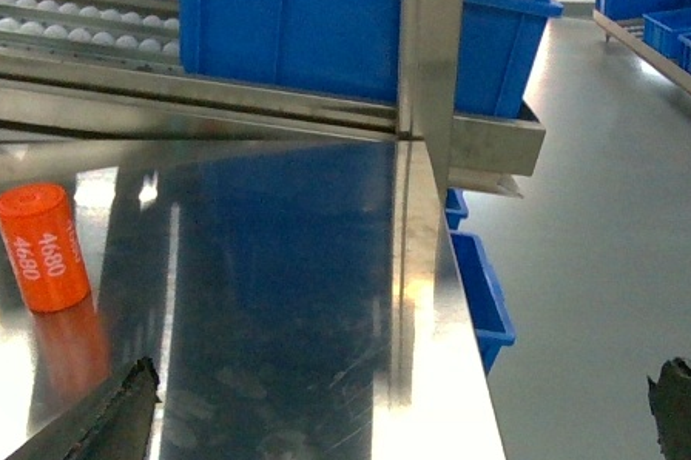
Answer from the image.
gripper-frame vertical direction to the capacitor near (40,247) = down
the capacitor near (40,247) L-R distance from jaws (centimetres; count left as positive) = 22.2
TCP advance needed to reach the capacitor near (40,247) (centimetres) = 27.9
